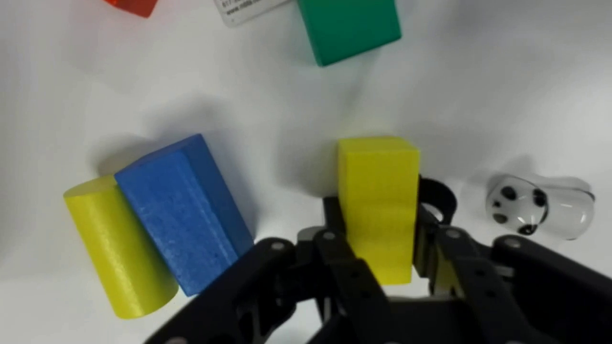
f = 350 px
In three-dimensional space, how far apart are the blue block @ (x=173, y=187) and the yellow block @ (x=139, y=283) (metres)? Around 0.048 metres.
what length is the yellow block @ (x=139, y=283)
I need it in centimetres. It's 6.1 centimetres long.
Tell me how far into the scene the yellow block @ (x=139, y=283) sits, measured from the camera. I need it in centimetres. 14.7 centimetres or so.
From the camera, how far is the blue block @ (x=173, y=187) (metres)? Approximately 0.133 metres.
